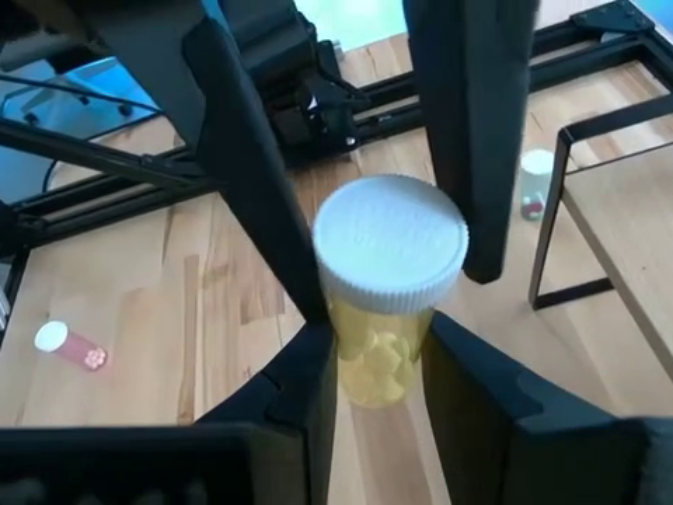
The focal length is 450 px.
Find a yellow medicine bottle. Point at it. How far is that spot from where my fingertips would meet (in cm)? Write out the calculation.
Where the fingertips would meet: at (383, 329), depth ≈ 10.9 cm
Yellow medicine bottle: at (390, 226), depth ≈ 7.8 cm
Ahead = object depth − fingertip depth = 7.8 − 10.9 = -3.1 cm
Right of the fingertips ≈ -0.2 cm
Down from the fingertips ≈ -2.3 cm
Total distance = √(ahead² + right² + down²) = √((-3.1)² + (-0.2)² + (-2.3)²) = 3.9 cm
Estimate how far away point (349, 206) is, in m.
0.081
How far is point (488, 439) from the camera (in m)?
0.066
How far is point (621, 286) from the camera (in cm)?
20.2
